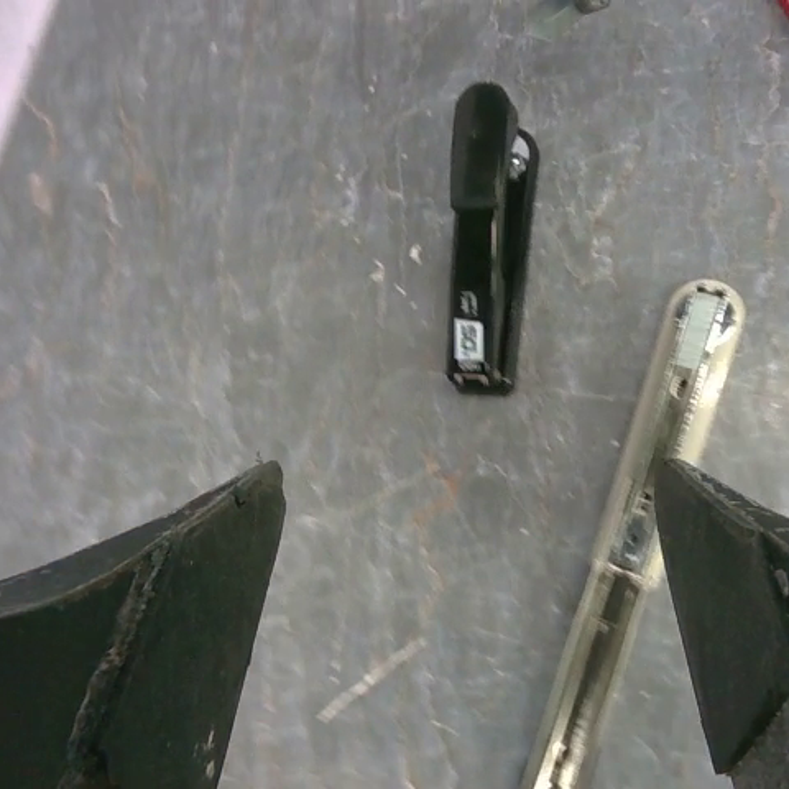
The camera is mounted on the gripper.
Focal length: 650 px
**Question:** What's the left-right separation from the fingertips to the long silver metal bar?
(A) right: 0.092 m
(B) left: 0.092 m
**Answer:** (A)

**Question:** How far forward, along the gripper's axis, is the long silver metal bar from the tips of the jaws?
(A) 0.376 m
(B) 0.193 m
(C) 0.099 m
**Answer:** (C)

